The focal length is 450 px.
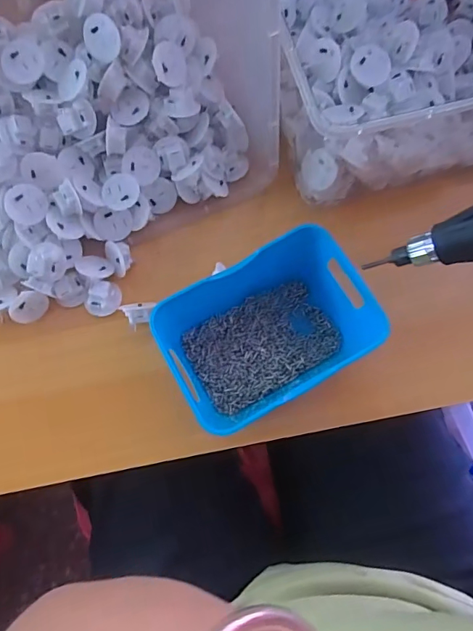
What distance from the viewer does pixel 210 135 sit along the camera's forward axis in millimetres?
404

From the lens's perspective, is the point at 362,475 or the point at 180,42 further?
the point at 362,475

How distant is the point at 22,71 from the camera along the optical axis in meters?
0.348

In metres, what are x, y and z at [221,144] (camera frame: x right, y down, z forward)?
(-0.014, -0.162, 0.420)

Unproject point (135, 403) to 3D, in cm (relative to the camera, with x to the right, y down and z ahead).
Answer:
(-10.3, 8.9, 45.7)

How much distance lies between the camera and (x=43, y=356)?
0.427 m

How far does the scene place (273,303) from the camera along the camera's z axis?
393 millimetres

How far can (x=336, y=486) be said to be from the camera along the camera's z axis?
0.480 m

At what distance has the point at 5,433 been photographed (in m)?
0.398

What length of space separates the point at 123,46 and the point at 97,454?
36.5cm

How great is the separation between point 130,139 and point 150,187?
45mm

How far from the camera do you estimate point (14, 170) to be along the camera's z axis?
0.363 meters

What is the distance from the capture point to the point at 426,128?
1.289ft

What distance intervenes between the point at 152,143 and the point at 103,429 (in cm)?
27.5

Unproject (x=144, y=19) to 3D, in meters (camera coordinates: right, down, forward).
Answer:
(-0.079, -0.252, 0.372)

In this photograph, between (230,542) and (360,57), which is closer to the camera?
(360,57)

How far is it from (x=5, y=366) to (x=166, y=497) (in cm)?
19.7

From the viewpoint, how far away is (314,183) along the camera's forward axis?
395 mm

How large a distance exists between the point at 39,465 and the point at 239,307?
0.232m

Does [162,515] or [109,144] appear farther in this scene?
[162,515]

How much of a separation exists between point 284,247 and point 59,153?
0.209m
